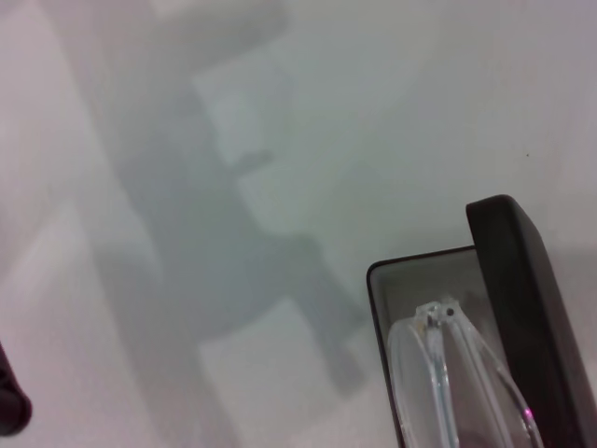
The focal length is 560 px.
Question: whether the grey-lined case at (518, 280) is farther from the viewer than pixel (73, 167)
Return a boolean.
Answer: false

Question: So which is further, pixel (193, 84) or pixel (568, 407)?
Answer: pixel (193, 84)

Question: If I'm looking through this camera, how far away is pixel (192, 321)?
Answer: 27.1 centimeters

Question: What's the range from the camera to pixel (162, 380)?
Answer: 26.2 centimeters

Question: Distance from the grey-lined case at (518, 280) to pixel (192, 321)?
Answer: 15.1 centimeters

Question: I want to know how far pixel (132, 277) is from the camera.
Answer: 28.3 centimeters

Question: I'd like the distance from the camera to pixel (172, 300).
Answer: 27.6 centimeters

